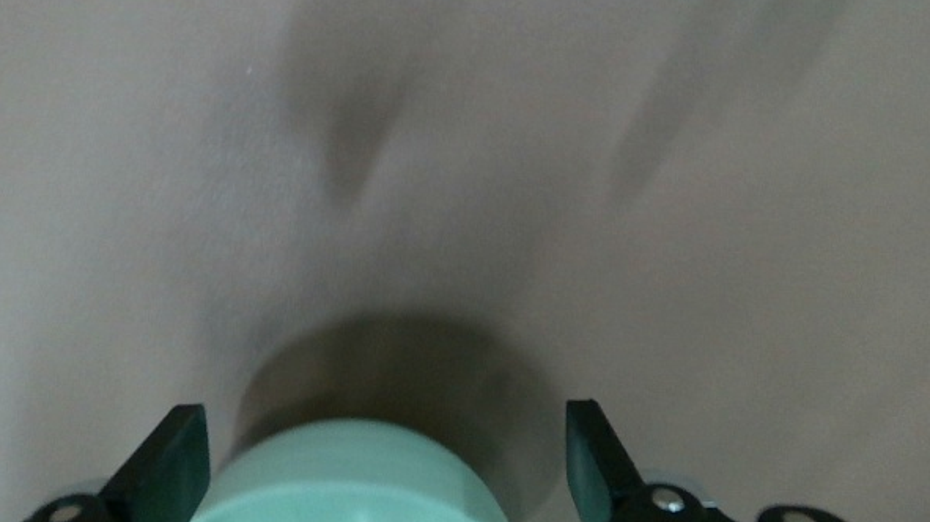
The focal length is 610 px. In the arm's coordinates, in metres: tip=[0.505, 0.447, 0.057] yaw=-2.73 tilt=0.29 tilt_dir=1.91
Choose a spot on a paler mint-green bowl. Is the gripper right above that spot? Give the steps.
Paler mint-green bowl: at (334, 489)
Spot straight below the gripper: (401, 294)
Gap right in the picture ≈ -0.015 m
Gap up in the picture ≈ -0.022 m
Picture right, in the arm's axes = (cos(yaw), sin(yaw)) = (cos(-2.73), sin(-2.73)) = (-0.916, -0.400)
Picture up, in the arm's axes = (-sin(yaw), cos(yaw)) = (0.400, -0.916)
Move = gap right × picture right + gap up × picture up = -0.015 × (-0.916, -0.400) + (-0.022) × (0.400, -0.916) = (0.005, 0.026) m
Target = tip + move = (0.505, 0.447) + (0.005, 0.026) = (0.510, 0.473) m
Length of the move = √(0.005² + 0.026²) = 0.026 m
Lined up (within 0.02 m)? 0.026 ≥ 0.02, so no
